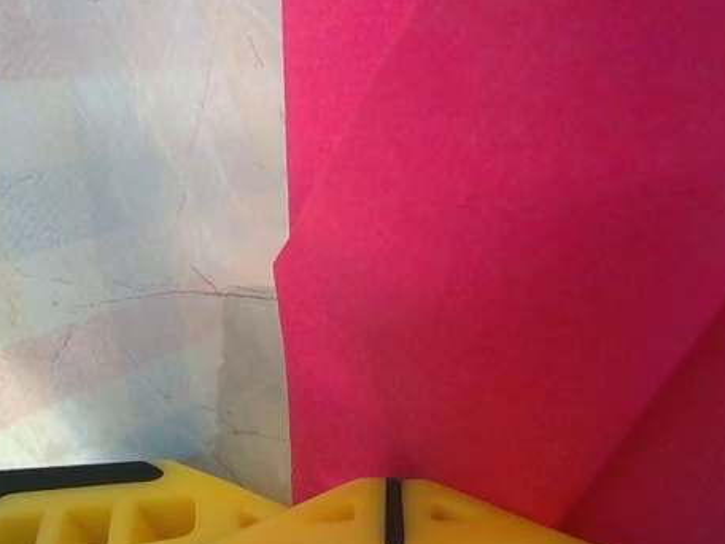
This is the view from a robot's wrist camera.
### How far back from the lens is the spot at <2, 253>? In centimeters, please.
18.0 cm.

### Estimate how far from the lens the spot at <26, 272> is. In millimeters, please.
172 mm.

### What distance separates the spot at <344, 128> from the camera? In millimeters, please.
78 mm.

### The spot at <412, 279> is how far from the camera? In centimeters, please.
7.3 cm.

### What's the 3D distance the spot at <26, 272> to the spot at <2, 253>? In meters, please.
0.014 m.

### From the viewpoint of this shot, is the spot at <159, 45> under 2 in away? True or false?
False.

